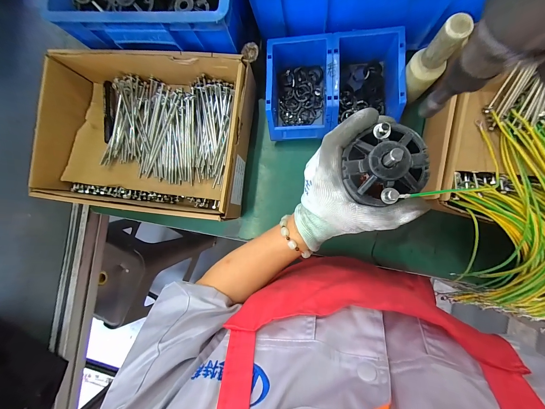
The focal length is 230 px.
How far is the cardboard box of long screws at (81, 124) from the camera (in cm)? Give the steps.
Endpoints: (34, 133), (251, 133)
Real size ≈ 40.0 cm
Size in pixels = 251 - 34 = 217 px
Depth = focal length · real size / size in pixels = 230 · 40.0 / 217 = 42.4 cm
